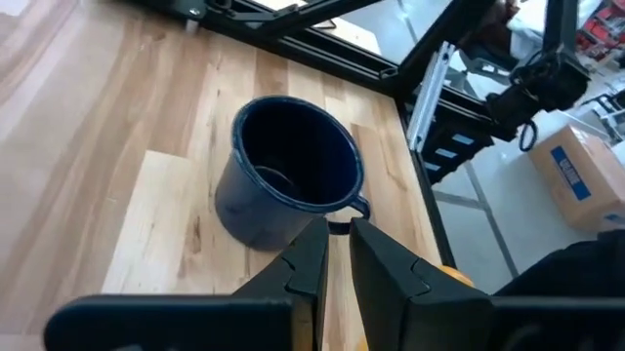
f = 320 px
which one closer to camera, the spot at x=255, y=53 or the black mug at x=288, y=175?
The black mug at x=288, y=175.

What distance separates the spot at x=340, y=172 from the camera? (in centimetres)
About 25.9 cm.

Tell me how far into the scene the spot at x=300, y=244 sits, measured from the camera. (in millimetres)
About 82 mm.

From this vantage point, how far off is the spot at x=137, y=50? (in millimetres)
About 330 mm.

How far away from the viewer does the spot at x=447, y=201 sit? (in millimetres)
About 1953 mm.

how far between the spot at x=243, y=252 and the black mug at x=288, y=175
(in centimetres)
About 8.4 cm.

